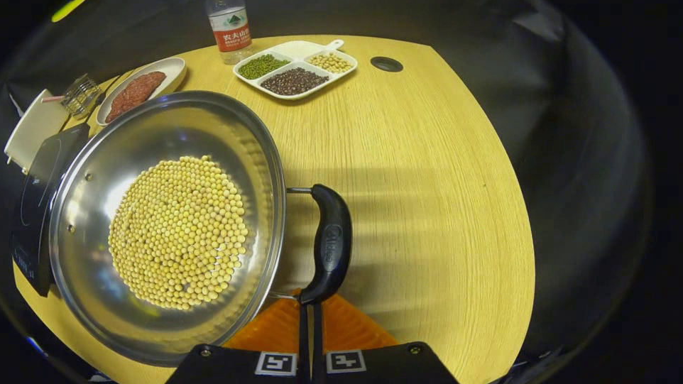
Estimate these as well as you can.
Q1. Between the handle @ [330, 242] and the table @ [432, 169], which is further from where the shot was taken?
A1. the table

Q2. The surface at [301, 272] and the handle @ [330, 242]: distance?
A2. 3.0 inches

Q3. Distance, the table @ [432, 169] to the surface at [199, 280]?
A3. 9.8 inches

